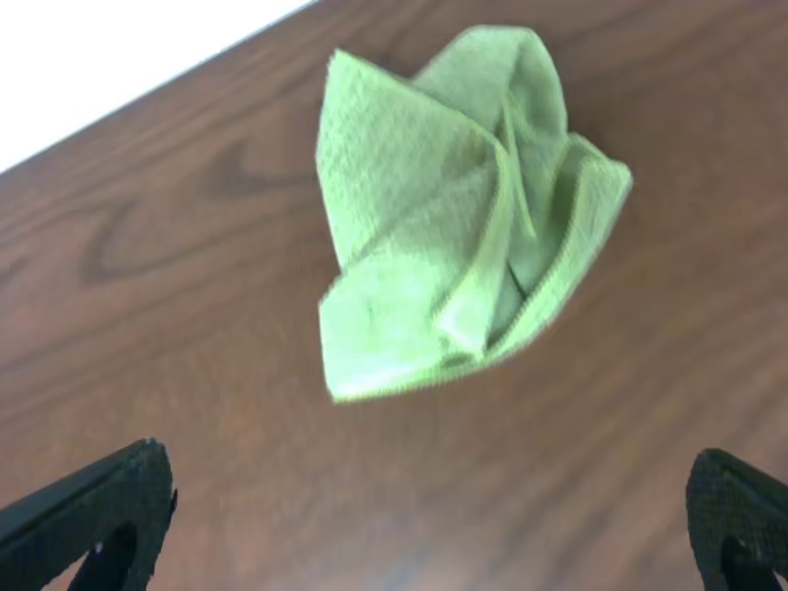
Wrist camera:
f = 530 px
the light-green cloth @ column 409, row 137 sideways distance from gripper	left by 0.9 cm
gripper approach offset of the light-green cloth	19.6 cm
